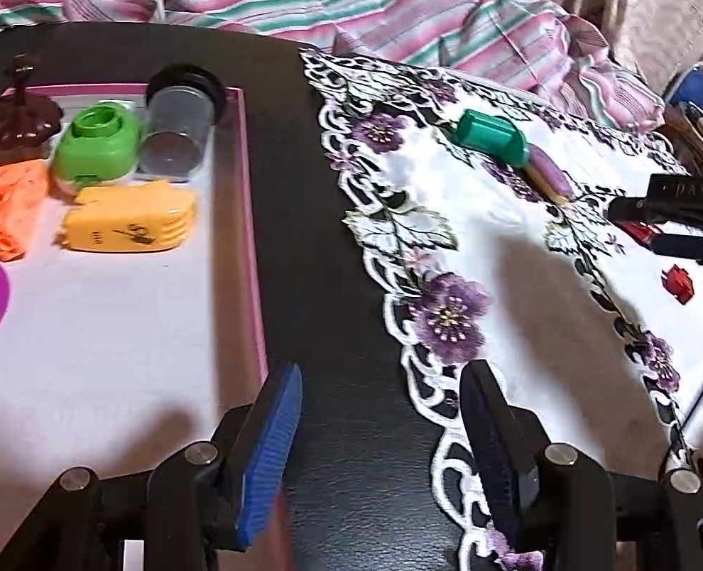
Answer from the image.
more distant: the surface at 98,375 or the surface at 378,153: The surface at 378,153
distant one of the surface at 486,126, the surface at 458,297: The surface at 486,126
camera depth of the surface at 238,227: 8.6 in
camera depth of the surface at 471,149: 15.1 in
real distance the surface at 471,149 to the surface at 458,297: 7.6 in
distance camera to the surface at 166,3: 20.3 in
